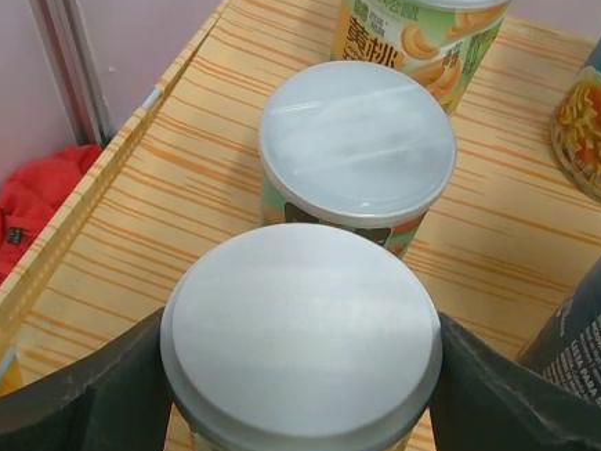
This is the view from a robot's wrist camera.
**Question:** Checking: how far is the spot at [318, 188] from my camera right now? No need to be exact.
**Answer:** 173 mm

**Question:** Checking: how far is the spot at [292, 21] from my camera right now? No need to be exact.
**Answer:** 306 mm

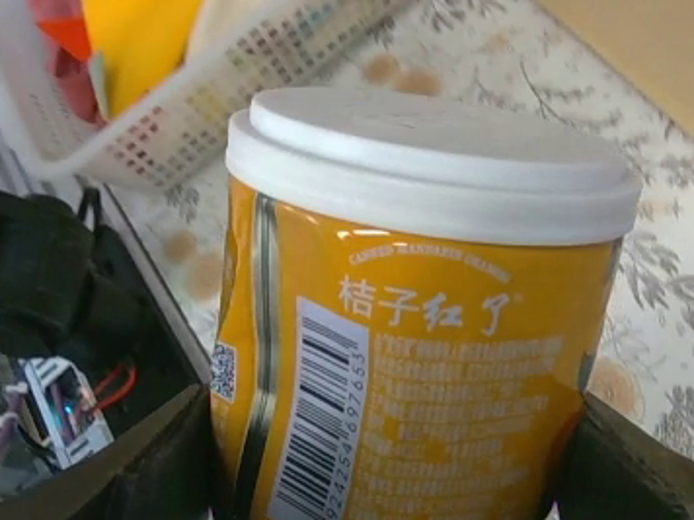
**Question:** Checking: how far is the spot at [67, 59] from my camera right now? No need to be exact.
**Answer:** 640 mm

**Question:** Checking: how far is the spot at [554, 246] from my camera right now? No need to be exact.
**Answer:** 98 mm

